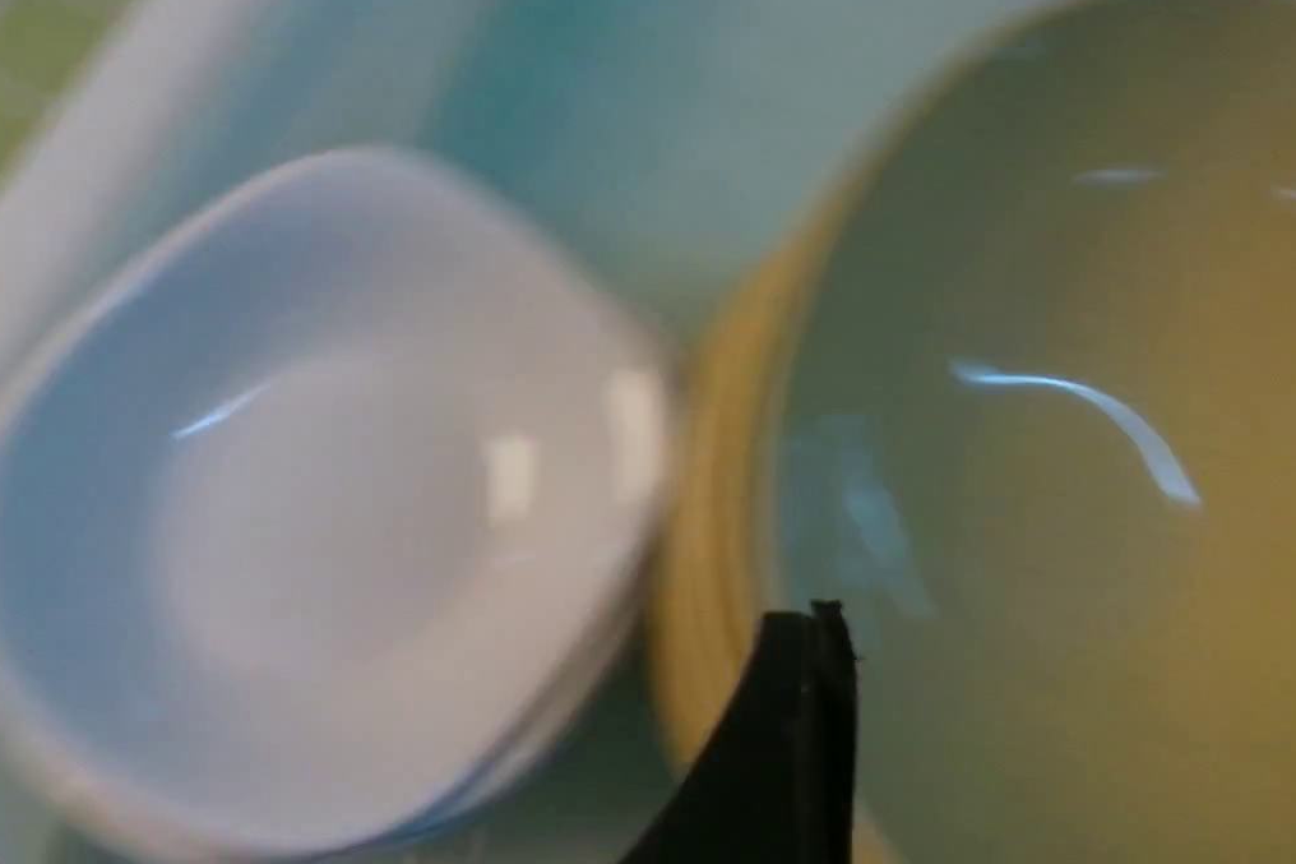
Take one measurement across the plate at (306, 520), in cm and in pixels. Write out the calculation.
Physical size ≈ 12.8 cm
Edges: (89, 304), (540, 755)
Size in pixels = √((540 - 89)² + (755 - 304)²) = 638 px
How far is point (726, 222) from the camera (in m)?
0.408
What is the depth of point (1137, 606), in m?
0.307
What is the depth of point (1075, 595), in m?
0.305
